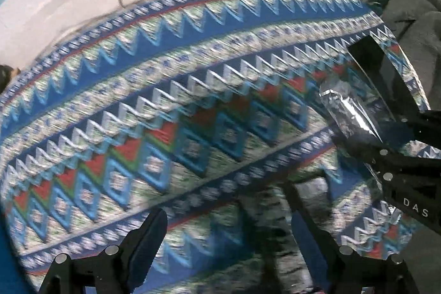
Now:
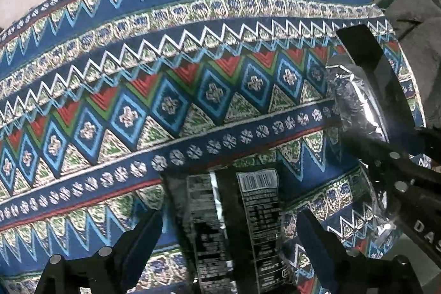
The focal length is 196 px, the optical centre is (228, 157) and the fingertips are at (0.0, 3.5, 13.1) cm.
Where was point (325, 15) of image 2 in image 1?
[319, 36]
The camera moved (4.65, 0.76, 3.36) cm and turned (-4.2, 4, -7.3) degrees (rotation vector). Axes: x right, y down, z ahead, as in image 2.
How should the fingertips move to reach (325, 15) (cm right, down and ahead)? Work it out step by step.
Same point in image 1: (319, 36)
Lens distortion: too large to triangulate
Depth ≈ 17.5 cm
Right of the camera ≈ 12.3 cm
Down from the camera ≈ -17.8 cm
Offset = (right, down, depth) - fingertips = (12.3, -17.8, 17.5) - (0.0, 3.5, 13.1) = (12.3, -21.3, 4.4) cm
Would the fingertips close on that exact spot? no
